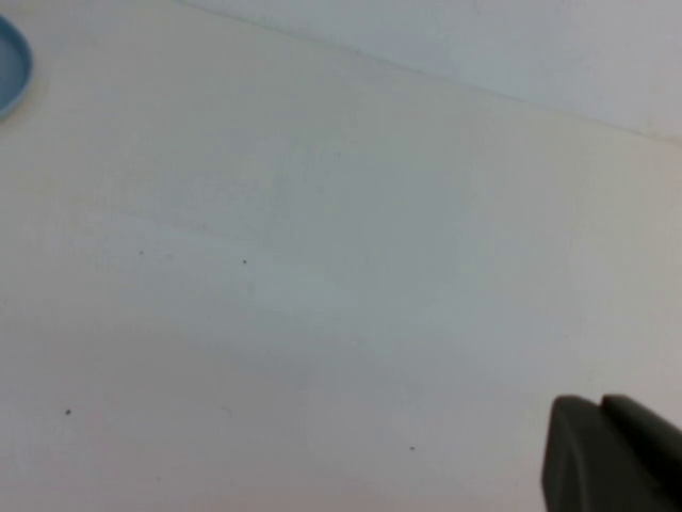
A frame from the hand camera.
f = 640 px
Next: point (x=34, y=237) or point (x=256, y=491), which is closer to the camera? Format: JSON
Answer:
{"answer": "point (x=256, y=491)"}
is point (x=50, y=345) closer than 500 millimetres to the camera
Format: JSON
Answer:
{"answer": true}
i need the depth for point (x=314, y=321)
(in millimeters) Format: JSON
Answer:
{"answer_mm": 327}
i need the depth for point (x=301, y=292)
(in millimeters) Format: JSON
Answer:
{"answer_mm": 339}
How far away from the viewer does point (x=268, y=278) sit in millimeters? Format: JSON
Answer:
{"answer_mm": 339}
Distance between point (x=289, y=268) and point (x=314, y=321) please
(in millimeters) Format: JSON
Answer:
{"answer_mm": 38}
